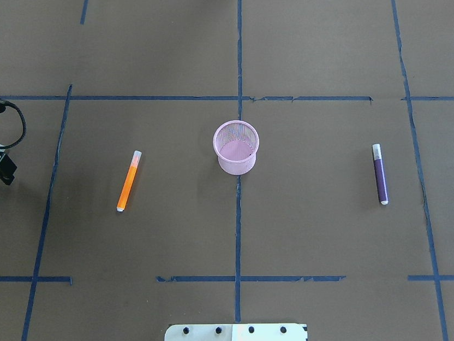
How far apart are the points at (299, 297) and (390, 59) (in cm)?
59.9
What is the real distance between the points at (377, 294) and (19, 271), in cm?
70.8
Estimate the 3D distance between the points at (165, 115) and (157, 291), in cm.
38.2
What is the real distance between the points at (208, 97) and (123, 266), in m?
0.410
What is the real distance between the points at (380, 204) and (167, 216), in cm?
45.3
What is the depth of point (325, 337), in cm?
71.9
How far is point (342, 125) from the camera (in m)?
0.877
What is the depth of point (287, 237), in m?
0.784
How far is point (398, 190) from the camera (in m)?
0.822
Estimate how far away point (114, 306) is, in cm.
73.5
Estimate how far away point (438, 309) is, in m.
0.740
